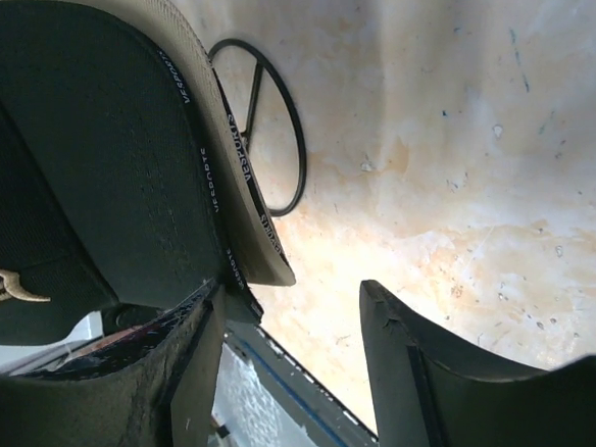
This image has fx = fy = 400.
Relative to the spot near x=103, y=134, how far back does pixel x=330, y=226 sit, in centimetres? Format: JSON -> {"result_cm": 15.3}
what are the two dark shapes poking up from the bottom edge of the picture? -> the gripper's fingers
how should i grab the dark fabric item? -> pinch it gently by its free edge and pull slowly so it doesn't snag on anything nearby.
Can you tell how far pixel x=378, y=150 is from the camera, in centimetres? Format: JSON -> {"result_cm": 22.5}
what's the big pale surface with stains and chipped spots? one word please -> wall
